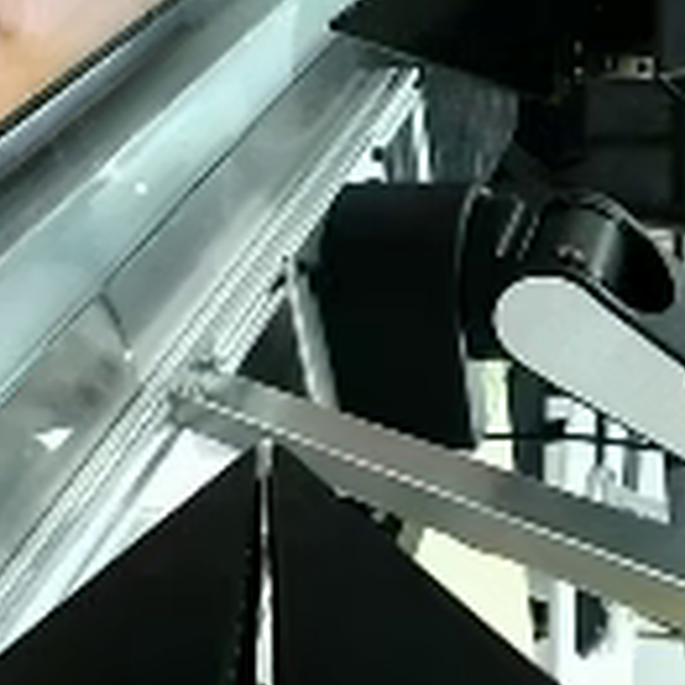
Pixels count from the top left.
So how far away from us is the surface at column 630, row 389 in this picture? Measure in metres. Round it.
Looking through the camera, the surface at column 630, row 389 is about 0.63 metres away.
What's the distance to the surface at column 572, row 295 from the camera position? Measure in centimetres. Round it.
The camera is separated from the surface at column 572, row 295 by 60 centimetres.
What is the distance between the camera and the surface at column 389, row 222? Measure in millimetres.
The distance between the lens and the surface at column 389, row 222 is 621 millimetres.
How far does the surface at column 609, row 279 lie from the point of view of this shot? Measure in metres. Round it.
The distance between the lens and the surface at column 609, row 279 is 0.62 metres.
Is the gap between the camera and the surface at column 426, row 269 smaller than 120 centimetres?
yes
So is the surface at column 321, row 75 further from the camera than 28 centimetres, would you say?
yes
